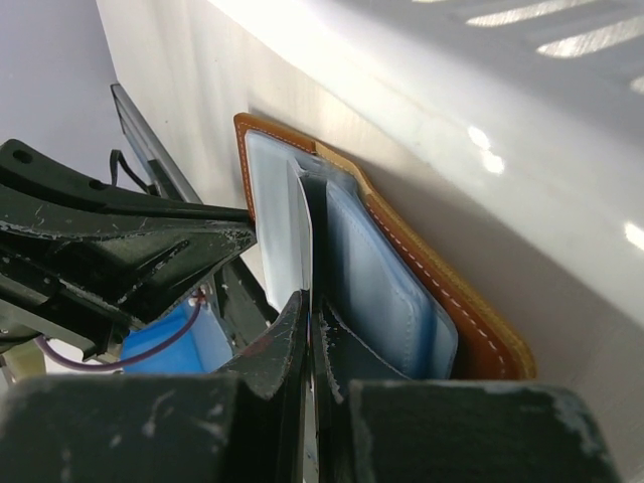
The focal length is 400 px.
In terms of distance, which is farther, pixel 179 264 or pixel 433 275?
pixel 179 264

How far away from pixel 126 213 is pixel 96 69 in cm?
47.6

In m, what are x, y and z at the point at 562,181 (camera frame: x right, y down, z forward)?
(0.043, -0.011, 0.069)

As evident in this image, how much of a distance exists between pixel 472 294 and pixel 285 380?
0.05m

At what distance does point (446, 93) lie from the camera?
0.08m

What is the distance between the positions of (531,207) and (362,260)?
0.04m

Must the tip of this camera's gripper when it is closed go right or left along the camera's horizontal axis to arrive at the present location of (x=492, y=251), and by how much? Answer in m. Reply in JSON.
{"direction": "right", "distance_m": 0.041}

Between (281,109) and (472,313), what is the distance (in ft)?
0.35

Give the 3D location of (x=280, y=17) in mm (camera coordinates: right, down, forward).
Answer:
(-14, -76, 130)

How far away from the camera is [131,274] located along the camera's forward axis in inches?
7.83

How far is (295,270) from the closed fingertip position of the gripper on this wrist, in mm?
22

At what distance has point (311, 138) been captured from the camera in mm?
136

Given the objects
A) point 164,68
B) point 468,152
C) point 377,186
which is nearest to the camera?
point 468,152

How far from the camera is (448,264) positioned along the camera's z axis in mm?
96

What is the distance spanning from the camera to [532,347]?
8.6cm

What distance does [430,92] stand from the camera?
8.8 cm

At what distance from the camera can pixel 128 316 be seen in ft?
0.66

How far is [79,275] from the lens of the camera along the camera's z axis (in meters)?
0.18

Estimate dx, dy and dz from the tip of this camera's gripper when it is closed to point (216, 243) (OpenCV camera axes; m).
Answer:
(-0.049, -0.021, 0.050)

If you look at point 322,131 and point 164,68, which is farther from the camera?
point 164,68

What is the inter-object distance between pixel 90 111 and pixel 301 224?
1.868 feet

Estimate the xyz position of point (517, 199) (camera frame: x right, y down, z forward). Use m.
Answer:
(0.039, -0.009, 0.078)

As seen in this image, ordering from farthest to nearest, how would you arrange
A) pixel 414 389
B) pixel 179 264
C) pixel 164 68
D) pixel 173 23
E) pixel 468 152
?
pixel 164 68 > pixel 173 23 > pixel 179 264 > pixel 468 152 > pixel 414 389

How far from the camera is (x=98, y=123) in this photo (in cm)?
58.3

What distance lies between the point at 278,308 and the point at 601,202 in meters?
0.15

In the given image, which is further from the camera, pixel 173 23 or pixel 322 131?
pixel 173 23

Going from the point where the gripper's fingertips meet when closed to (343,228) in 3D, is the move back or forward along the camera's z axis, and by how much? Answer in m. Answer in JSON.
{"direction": "back", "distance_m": 0.034}
